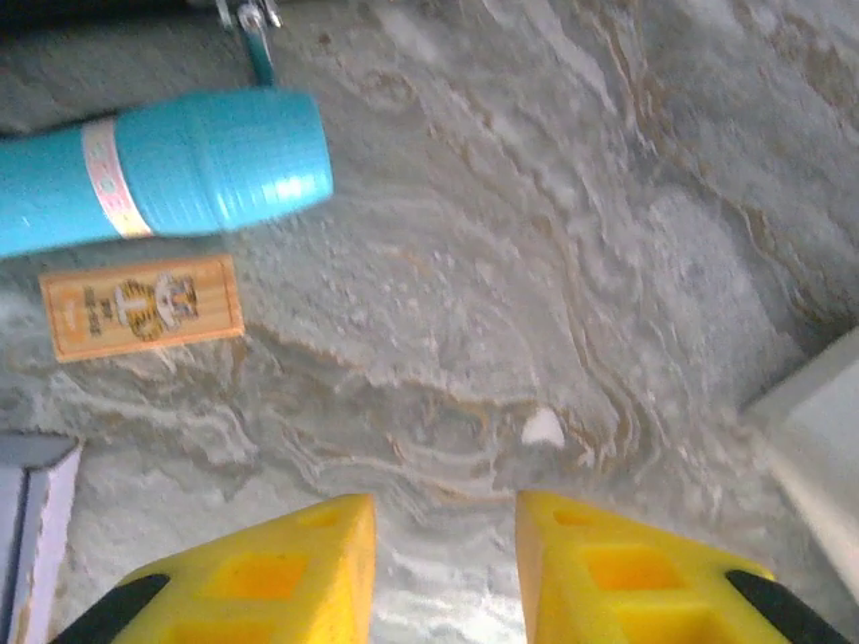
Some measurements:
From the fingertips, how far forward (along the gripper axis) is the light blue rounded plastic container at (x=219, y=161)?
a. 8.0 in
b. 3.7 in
b.
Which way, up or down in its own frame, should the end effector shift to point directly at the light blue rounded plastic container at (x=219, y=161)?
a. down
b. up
b.
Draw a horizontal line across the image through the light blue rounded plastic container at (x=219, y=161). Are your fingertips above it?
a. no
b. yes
a.
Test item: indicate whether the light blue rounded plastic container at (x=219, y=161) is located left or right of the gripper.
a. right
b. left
b.
